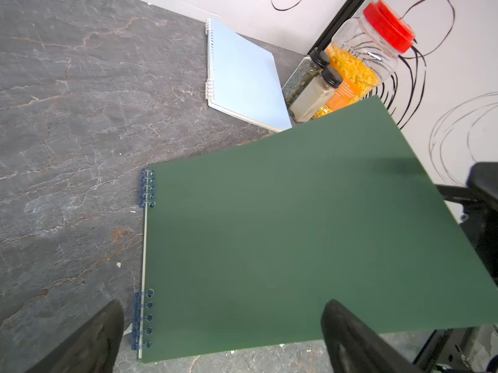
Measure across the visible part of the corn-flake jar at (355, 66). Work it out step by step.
Actual span ≈ 12.7 cm
Edges: (330, 42), (376, 86)
Span in the image = sqrt((376 - 330)^2 + (86 - 42)^2) = 64 px
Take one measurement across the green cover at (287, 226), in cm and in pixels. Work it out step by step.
Actual span ≈ 26.5 cm
Edges: (147, 242), (447, 209)
Span in the image = sqrt((447 - 147)^2 + (242 - 209)^2) = 302 px
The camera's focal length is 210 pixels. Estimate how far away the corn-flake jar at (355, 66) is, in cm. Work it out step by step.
Depth = focal length * actual span / span in the image = 210 * 12.7 / 64 = 41.7 cm
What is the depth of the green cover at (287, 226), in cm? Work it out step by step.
Depth = focal length * actual span / span in the image = 210 * 26.5 / 302 = 18.4 cm
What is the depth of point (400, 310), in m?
0.145
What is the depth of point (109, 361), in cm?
8.3
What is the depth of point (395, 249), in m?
0.159
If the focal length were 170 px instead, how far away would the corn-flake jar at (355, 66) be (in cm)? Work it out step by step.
Depth = focal length * actual span / span in the image = 170 * 12.7 / 64 = 33.7 cm
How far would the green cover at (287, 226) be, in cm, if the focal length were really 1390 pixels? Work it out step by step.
Depth = focal length * actual span / span in the image = 1390 * 26.5 / 302 = 122.0 cm
